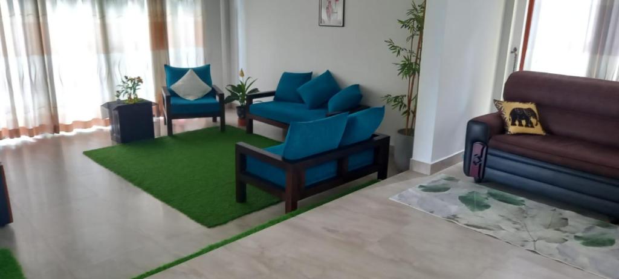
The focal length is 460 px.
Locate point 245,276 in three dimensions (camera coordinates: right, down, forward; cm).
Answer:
(-38, 80, 273)

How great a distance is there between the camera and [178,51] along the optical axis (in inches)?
271

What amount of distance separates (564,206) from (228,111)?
203 inches

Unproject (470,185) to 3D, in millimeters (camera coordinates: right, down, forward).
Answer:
(1445, 412, 4156)

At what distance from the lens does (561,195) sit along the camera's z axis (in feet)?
12.0

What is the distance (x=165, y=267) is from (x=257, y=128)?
3820 millimetres

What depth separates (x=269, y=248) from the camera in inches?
119

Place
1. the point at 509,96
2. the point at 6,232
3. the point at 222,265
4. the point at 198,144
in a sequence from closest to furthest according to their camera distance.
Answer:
the point at 222,265
the point at 6,232
the point at 509,96
the point at 198,144

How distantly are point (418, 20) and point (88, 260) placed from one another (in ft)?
11.6

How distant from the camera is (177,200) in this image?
12.9 feet

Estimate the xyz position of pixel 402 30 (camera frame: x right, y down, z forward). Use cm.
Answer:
(102, -119, 509)

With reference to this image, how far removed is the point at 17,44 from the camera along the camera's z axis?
18.0ft

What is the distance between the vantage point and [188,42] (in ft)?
22.9

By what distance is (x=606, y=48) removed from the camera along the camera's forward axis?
14.1 feet

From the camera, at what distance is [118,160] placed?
4.92m

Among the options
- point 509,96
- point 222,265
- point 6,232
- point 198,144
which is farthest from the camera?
point 198,144

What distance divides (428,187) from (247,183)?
5.16ft

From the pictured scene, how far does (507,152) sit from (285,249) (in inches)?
84.4

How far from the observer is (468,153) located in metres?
4.17

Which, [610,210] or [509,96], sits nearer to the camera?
[610,210]

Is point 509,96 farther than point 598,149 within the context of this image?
Yes

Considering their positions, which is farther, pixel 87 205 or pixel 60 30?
pixel 60 30

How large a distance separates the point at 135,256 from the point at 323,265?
48.9 inches
